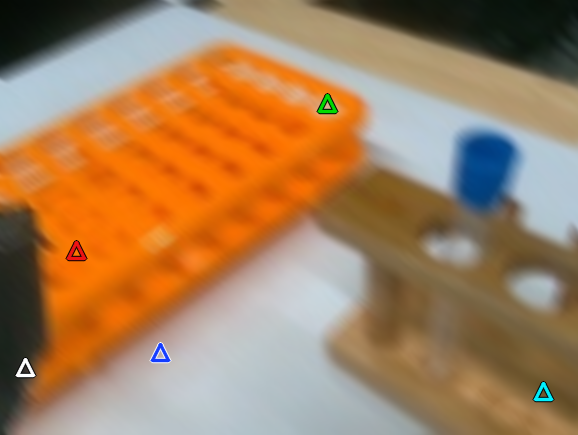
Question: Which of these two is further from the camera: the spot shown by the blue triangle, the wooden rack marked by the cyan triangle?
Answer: The spot shown by the blue triangle.

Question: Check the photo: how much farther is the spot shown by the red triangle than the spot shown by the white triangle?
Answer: About 19.1 centimetres.

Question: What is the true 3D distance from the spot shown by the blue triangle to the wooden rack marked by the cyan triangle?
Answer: About 16.0 centimetres.

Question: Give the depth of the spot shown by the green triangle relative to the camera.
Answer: About 38.7 centimetres.

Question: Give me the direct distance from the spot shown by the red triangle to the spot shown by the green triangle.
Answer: About 17.9 centimetres.

